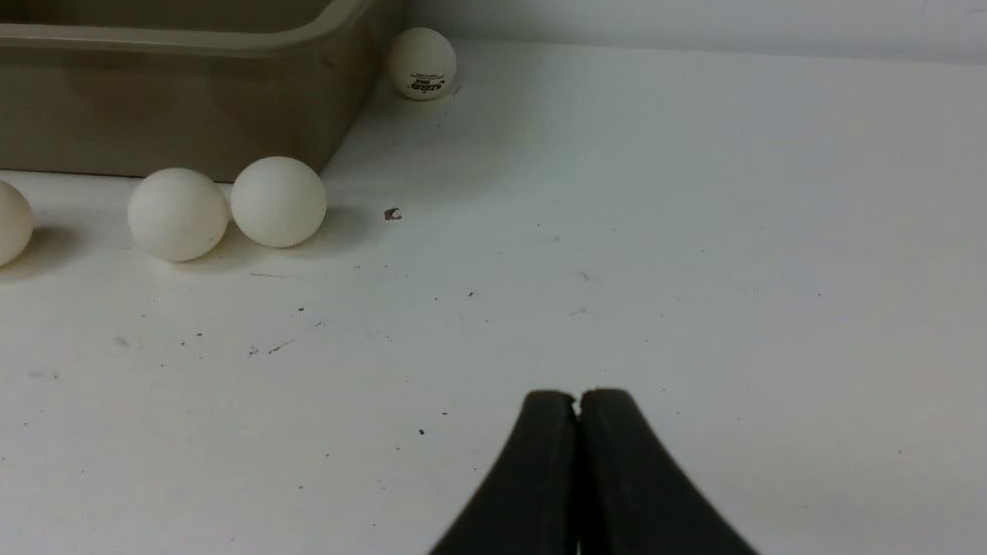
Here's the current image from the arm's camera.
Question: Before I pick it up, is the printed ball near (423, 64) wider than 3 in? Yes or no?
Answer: No

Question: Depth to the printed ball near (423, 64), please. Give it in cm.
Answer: That's 50.9 cm.

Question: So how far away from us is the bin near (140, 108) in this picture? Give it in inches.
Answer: 16.5 in.

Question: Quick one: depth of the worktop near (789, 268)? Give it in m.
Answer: Roughly 0.392 m from the viewpoint.

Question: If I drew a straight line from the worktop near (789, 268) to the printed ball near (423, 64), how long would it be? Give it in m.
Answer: roughly 0.237 m

